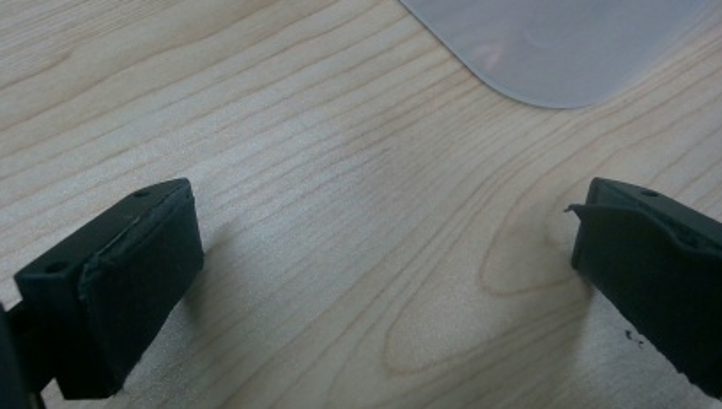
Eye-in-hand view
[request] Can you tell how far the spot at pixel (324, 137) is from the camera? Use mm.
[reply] Roughly 110mm.
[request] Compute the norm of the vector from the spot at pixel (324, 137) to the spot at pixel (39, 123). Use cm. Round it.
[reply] Roughly 8cm.
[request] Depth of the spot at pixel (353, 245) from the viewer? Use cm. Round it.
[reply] Roughly 10cm.
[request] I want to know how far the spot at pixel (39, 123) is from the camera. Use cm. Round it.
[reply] Roughly 11cm.
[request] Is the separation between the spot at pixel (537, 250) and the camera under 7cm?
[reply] No.
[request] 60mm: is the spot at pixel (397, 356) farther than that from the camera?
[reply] Yes.
